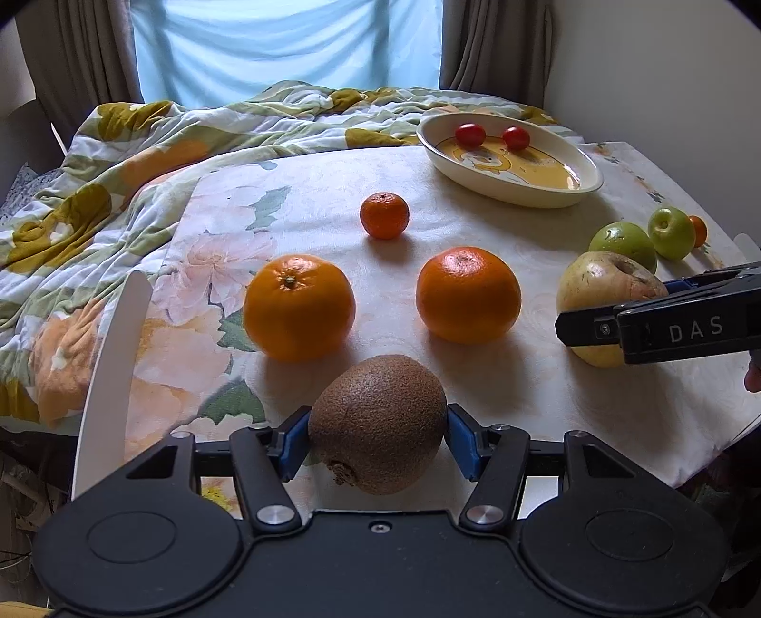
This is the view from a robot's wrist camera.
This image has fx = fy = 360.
1. For the shortest reach from an image edge to the apple seen at x=600, y=277, should the arm enter from the right or left edge?
Right
2. Which way should the wrist camera pan, left or right, to bring the apple seen at x=600, y=277 to the middle of the image?
Right
